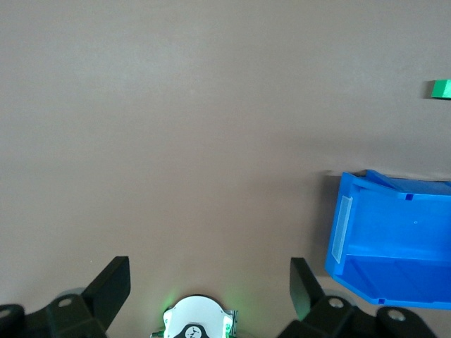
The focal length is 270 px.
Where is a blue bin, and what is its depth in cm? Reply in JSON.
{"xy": [389, 253], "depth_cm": 65.0}
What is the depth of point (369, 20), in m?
0.518
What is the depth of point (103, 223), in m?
0.664
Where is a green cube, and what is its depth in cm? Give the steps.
Location: (440, 93)
Endpoints: (441, 79), (441, 98)
Span in pixels = 98 − 79 = 19 px
Actual span ≈ 3.6 cm
Depth = focal length × actual span / span in pixels = 270 × 3.6 / 19 = 51.2 cm
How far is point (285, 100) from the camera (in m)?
0.566
